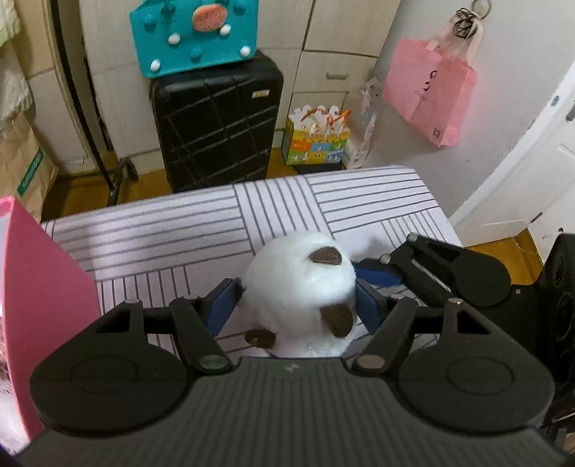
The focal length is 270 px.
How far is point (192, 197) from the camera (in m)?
0.227
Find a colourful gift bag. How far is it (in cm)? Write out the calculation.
Location: (316, 140)
Endpoints: (284, 135), (349, 136)
Apparent size = sqrt((349 - 284)**2 + (136 - 135)**2) = 65 px
Actual size ~ 27.1 cm
Depth = focal length * actual size / apparent size = 270 * 27.1 / 65 = 112.6 cm
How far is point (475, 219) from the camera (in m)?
0.849
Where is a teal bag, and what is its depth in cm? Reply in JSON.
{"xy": [194, 32], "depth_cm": 47.6}
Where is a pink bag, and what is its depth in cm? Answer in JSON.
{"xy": [431, 89], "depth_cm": 65.0}
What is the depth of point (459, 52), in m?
0.543
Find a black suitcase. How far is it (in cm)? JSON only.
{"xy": [215, 125], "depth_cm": 67.8}
